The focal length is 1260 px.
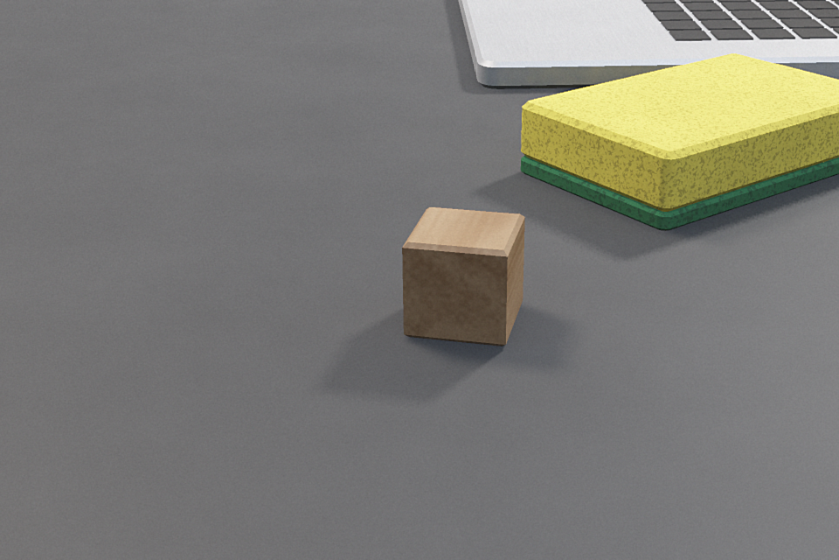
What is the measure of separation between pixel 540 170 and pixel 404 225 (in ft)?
0.199

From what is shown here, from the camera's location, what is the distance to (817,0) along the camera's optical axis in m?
0.637

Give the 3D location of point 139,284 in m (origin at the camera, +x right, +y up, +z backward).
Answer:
(-0.081, -0.001, -0.364)

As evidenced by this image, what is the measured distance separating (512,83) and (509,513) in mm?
310

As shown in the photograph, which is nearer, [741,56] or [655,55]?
[741,56]

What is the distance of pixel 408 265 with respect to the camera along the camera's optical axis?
322mm

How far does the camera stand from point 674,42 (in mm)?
565

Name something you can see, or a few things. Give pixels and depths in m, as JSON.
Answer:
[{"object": "cube", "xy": [463, 276], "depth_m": 0.320}]

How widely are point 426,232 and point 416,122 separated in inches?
7.17

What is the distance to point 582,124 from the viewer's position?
1.359 feet

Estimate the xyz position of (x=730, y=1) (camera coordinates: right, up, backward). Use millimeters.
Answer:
(157, 140, -636)

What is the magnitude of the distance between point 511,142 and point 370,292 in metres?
0.141

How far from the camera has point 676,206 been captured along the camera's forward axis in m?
0.394

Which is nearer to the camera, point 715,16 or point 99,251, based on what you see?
point 99,251

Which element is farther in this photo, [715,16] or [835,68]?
[715,16]

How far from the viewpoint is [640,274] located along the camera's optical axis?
36.7 centimetres

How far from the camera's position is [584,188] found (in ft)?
1.378

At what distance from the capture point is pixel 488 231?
327 millimetres
